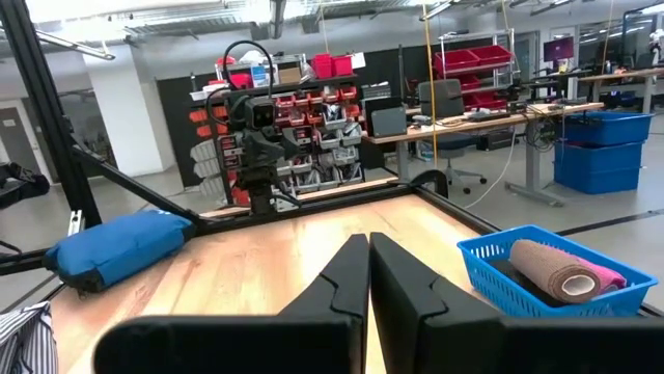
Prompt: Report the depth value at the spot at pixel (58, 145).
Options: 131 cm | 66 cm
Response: 66 cm

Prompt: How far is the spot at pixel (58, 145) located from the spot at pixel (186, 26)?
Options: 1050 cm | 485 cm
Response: 485 cm

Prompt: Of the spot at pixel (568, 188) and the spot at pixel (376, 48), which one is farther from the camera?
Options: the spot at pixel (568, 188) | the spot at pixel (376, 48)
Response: the spot at pixel (376, 48)

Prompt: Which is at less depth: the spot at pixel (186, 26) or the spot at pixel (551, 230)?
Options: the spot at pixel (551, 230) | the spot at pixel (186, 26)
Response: the spot at pixel (551, 230)

